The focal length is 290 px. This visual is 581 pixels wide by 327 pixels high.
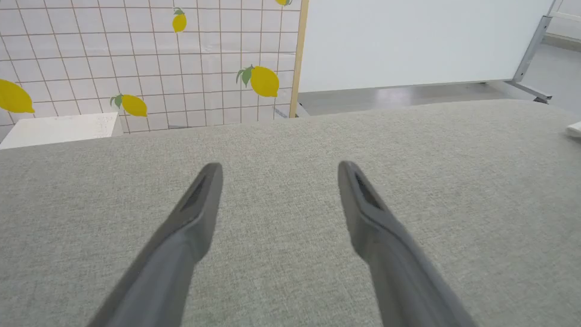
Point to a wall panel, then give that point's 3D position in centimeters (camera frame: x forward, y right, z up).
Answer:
(66, 36), at (53.9, -44.8, 25.5)

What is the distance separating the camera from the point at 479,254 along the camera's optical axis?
7.32 inches

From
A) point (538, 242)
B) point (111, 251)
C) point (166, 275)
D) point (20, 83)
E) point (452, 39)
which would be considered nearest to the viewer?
point (166, 275)

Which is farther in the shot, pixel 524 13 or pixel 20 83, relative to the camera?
pixel 524 13

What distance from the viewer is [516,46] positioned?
1.217m

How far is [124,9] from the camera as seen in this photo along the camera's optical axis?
547 mm

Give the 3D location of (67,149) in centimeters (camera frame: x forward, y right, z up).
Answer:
(22.5, -18.2, 1.2)

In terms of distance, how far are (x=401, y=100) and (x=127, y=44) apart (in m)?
0.975

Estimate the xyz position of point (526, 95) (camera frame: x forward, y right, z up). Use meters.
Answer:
(1.283, 0.996, 0.289)

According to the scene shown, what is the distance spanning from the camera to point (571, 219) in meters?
0.229

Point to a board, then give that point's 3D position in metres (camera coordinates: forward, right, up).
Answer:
(425, 11), at (0.978, 0.445, 0.502)

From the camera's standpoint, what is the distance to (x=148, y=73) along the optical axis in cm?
63.8

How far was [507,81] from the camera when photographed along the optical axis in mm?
1329

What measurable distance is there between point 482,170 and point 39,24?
746mm

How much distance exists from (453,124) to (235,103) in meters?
0.541

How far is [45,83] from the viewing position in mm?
575

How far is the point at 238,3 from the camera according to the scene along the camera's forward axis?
0.614m

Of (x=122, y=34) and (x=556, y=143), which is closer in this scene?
(x=556, y=143)

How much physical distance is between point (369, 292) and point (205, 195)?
0.108m
